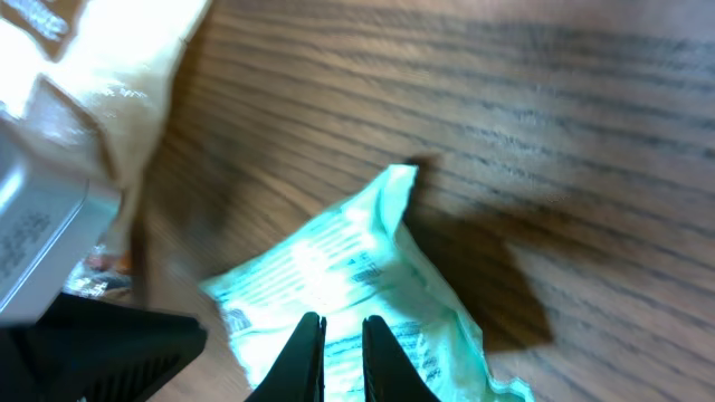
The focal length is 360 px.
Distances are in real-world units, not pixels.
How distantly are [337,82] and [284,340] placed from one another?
10.2 centimetres

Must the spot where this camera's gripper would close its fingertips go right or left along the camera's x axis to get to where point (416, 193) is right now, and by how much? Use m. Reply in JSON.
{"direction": "right", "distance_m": 0.021}

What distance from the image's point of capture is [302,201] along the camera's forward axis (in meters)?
0.145

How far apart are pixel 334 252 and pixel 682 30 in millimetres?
106

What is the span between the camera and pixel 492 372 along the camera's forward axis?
0.120 m

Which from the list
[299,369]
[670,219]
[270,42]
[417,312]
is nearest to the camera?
[299,369]

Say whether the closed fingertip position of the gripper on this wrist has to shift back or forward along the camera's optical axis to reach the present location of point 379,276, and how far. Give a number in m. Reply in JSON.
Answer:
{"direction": "forward", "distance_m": 0.021}

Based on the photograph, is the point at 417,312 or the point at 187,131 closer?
the point at 417,312

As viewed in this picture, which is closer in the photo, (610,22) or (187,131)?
(610,22)

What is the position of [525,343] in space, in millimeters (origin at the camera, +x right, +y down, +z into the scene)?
(53, 45, 112)

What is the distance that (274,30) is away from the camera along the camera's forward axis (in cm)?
13.4

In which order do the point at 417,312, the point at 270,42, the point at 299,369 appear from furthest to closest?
the point at 270,42, the point at 417,312, the point at 299,369

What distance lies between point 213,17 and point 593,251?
0.159 meters

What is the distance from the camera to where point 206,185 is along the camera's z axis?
173 millimetres

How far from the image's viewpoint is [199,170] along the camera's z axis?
17.3 cm

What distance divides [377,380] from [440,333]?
0.052 meters

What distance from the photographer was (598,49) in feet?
0.286

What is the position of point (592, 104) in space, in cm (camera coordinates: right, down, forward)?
(6.0, -2.4, 9.0)

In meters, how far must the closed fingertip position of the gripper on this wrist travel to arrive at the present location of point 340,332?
0.035

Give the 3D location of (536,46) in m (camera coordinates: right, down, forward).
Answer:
(0.047, -0.040, 0.094)

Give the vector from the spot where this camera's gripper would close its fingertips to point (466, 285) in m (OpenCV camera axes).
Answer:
(0.037, -0.007, 0.023)

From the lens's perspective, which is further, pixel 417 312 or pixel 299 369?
pixel 417 312

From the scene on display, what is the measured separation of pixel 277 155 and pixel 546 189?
0.097 metres

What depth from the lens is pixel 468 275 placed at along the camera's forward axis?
0.116 meters

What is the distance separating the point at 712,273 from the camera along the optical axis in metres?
0.086

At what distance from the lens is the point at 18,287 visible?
94mm

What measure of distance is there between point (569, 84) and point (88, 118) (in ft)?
0.605
